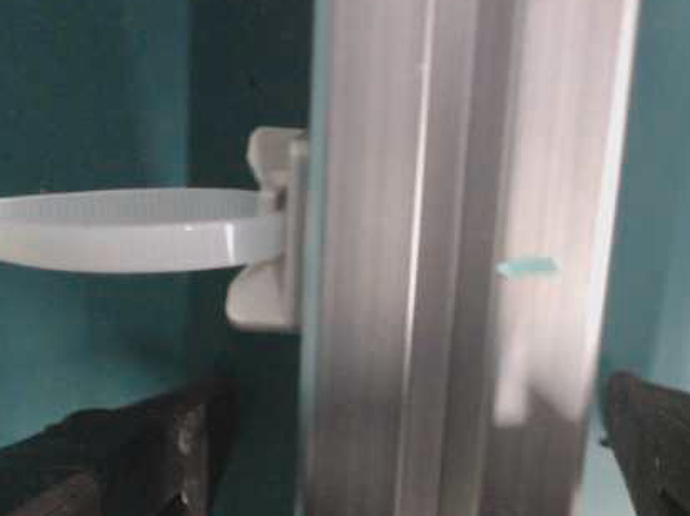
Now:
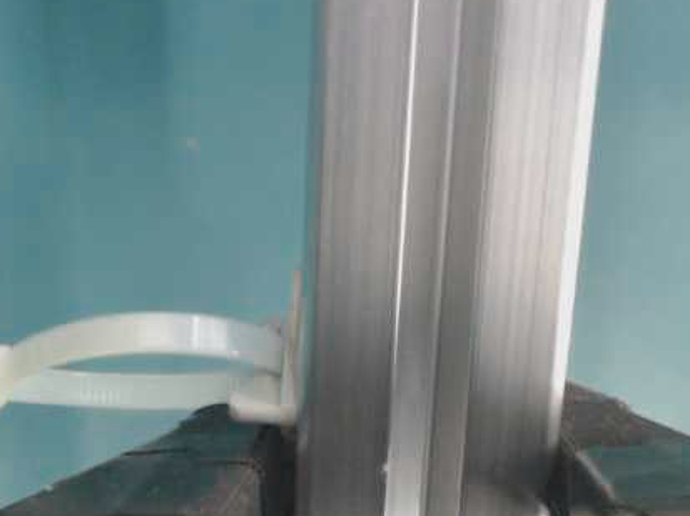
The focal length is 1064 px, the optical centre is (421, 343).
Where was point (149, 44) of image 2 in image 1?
out of view
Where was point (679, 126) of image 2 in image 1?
out of view
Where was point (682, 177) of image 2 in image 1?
out of view
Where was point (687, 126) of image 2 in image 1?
out of view
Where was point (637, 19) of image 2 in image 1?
out of view
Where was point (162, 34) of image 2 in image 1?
out of view
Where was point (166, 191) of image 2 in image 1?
out of view
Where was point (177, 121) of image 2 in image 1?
out of view
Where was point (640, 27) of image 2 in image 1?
out of view
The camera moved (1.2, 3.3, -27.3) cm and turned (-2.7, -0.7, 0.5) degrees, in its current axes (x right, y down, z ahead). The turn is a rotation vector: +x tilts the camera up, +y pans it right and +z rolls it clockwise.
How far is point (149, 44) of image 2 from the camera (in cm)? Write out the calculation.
In image 1: out of view, so can't triangulate
Estimated depth ≈ 40.8 cm
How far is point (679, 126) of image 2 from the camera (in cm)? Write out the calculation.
In image 1: out of view, so can't triangulate
Estimated depth ≈ 42.2 cm
